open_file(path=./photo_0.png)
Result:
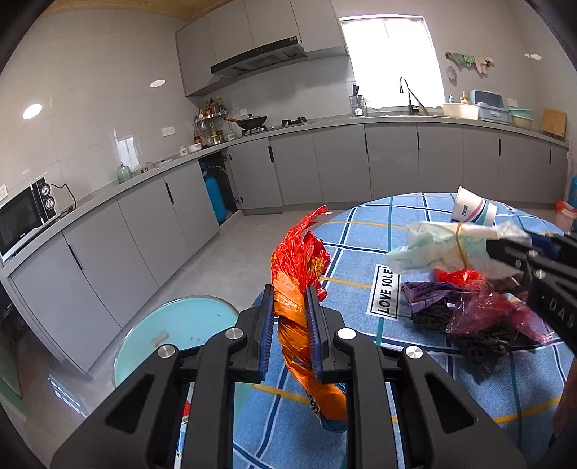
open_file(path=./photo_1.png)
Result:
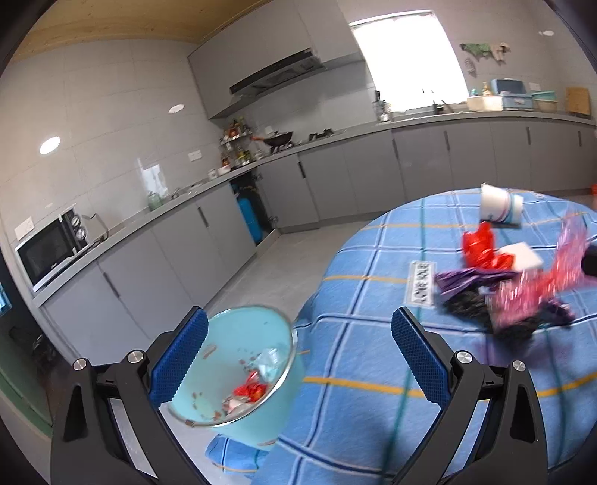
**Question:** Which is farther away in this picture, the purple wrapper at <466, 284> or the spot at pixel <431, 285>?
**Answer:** the spot at pixel <431, 285>

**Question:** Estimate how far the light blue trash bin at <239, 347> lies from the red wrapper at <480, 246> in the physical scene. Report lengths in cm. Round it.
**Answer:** 43 centimetres

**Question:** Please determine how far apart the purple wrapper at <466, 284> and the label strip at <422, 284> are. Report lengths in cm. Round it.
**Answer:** 8 centimetres

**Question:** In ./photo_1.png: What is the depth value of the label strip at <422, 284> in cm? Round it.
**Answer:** 26 centimetres

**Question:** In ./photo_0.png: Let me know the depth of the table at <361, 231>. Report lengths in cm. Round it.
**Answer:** 38 centimetres

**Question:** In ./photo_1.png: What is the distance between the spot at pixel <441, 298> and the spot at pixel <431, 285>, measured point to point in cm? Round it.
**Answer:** 3 centimetres

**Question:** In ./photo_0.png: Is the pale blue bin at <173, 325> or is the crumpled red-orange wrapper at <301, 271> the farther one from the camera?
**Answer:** the pale blue bin

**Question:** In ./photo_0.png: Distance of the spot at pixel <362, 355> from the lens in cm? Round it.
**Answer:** 6 centimetres

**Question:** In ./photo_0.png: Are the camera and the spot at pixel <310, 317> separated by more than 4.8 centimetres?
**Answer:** yes

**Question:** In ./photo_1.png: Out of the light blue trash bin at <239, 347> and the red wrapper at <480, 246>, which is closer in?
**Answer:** the red wrapper

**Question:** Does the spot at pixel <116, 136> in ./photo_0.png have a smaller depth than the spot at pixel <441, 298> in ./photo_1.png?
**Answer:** no

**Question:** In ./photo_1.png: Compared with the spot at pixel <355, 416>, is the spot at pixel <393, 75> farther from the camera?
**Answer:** yes

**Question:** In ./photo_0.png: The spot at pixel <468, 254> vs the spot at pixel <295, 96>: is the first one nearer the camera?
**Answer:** yes

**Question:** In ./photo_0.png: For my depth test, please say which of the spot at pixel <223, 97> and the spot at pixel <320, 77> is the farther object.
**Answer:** the spot at pixel <223, 97>

